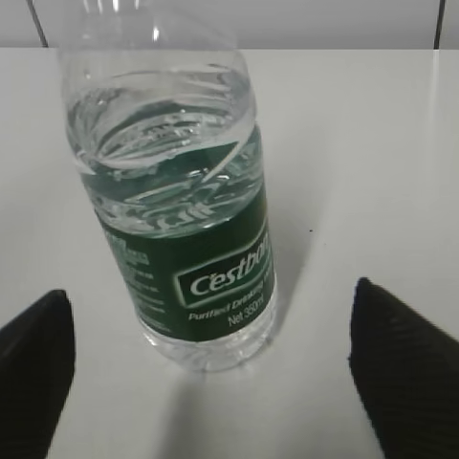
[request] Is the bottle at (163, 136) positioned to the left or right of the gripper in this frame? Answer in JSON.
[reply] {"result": "left"}
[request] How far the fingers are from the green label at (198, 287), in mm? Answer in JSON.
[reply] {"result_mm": 34}
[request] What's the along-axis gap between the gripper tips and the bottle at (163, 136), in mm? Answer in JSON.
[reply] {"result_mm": 31}
